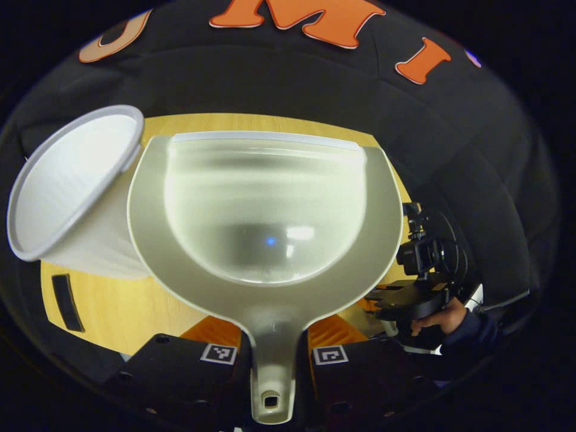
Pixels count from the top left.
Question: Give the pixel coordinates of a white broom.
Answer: Not in the image

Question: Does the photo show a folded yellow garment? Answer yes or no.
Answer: No

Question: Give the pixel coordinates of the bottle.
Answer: No bottle in this image

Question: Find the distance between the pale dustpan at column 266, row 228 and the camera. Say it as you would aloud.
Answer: Six inches

